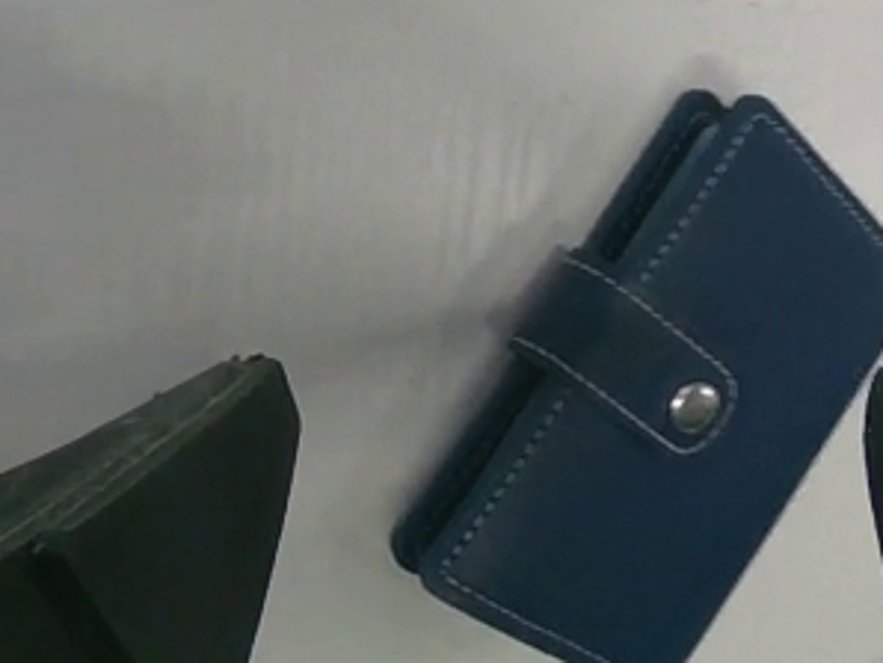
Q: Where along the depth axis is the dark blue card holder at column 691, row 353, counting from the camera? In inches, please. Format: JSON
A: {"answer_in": 8.1}
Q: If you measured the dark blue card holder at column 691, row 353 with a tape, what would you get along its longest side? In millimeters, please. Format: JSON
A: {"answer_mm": 104}
